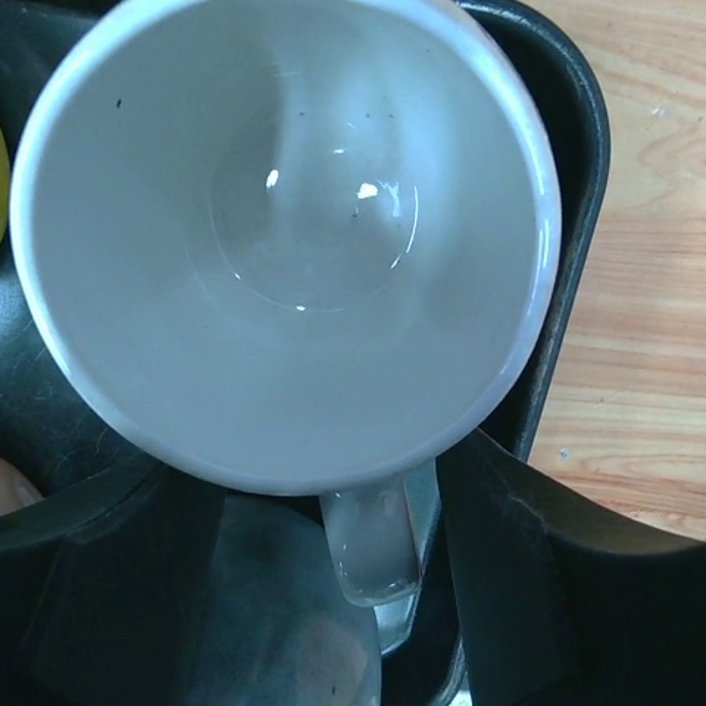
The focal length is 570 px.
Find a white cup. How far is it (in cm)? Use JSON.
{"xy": [289, 236], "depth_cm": 14.2}
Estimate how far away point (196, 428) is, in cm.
9.4
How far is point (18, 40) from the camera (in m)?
0.147
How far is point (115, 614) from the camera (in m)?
0.077
